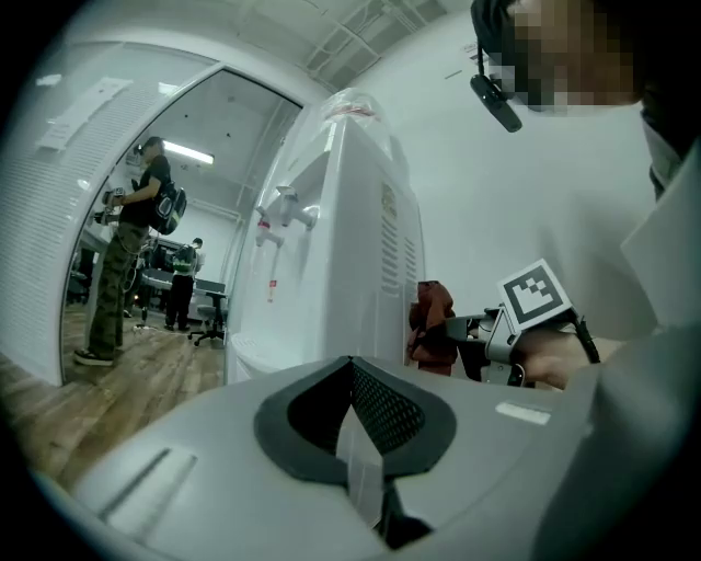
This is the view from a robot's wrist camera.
Need to know if the dispenser at (340, 218) is further from the camera than the cloth at (433, 323). Yes or no?
no
Is the office chair at (208, 319) at less than 40 inches from the camera? Yes or no?
no
How far is point (221, 214) from where the picture was taken (inches)?
Estimated at 124.5 inches.
In terms of distance from the camera, does point (210, 370) exceed point (422, 231)? Yes or no?
yes
Range to point (434, 377) (inches)?
Close to 2.9 inches.
